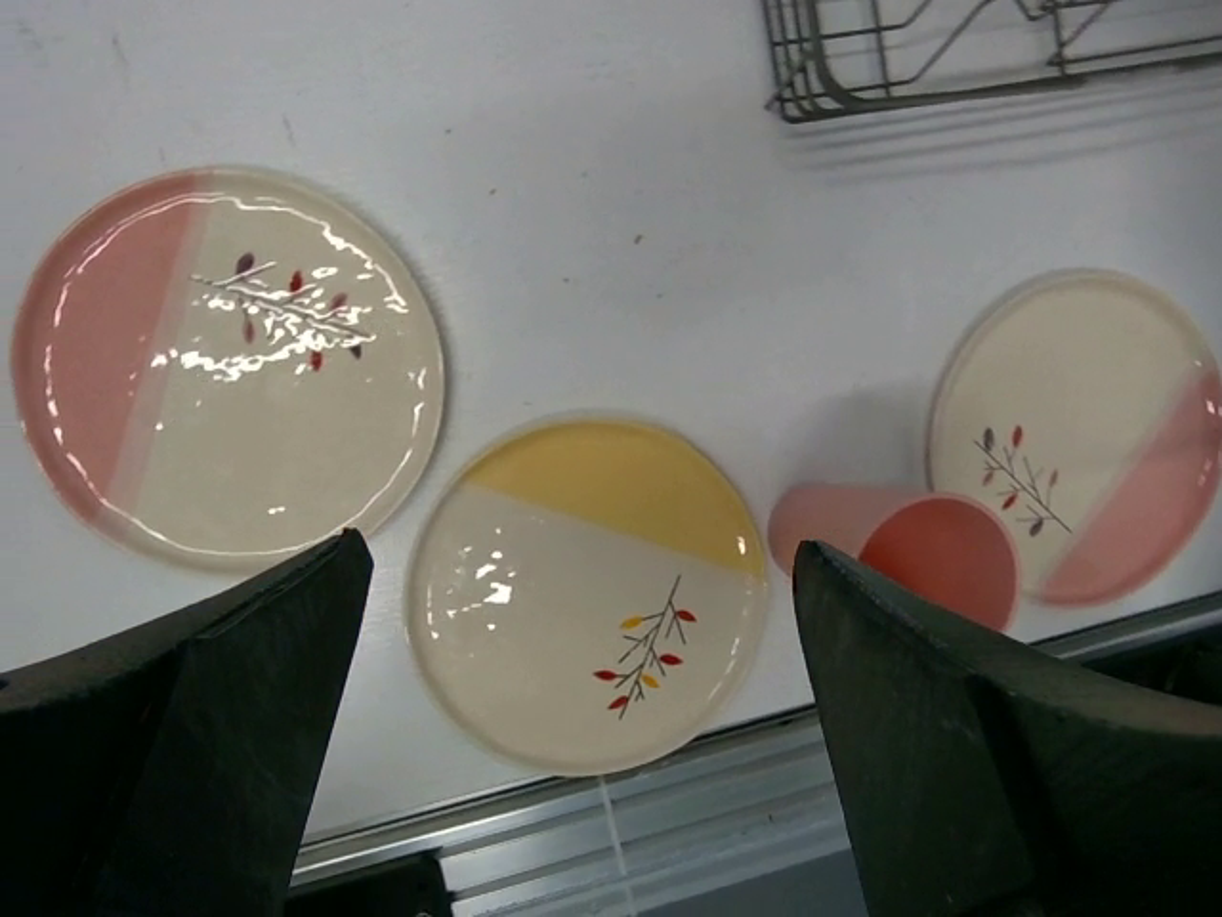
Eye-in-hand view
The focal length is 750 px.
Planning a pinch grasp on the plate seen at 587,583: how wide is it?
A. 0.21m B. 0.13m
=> A
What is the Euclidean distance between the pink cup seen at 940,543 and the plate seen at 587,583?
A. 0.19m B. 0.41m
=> A
